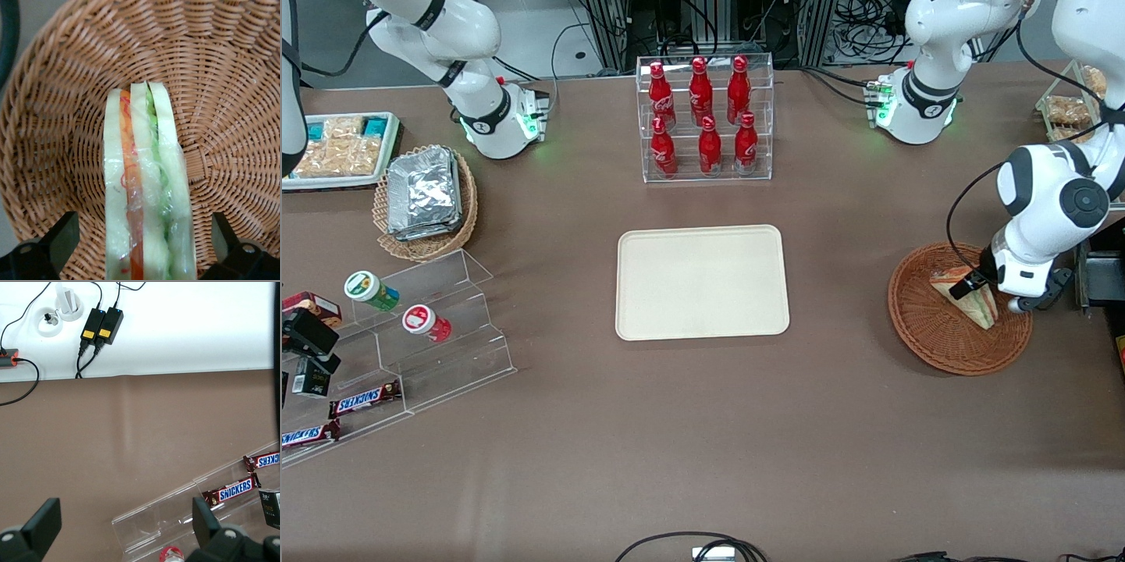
Query: In a straight line, how far is the sandwich at (x=145, y=193) from the fingertips (inches)?
Result: 1.6 inches.
